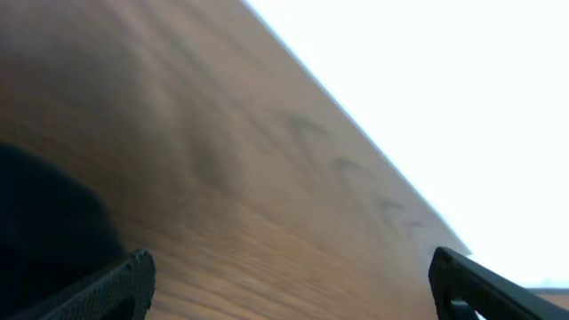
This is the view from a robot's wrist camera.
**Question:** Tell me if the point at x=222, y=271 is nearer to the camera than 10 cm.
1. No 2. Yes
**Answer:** 1

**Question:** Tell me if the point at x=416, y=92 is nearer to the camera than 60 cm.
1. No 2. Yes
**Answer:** 2

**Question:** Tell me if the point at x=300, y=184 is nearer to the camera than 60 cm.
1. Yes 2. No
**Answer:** 1

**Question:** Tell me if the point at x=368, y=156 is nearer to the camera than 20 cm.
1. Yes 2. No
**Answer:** 2

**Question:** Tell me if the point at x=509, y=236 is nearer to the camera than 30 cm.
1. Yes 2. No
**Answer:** 2

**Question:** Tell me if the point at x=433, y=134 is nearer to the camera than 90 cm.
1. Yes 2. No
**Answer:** 1

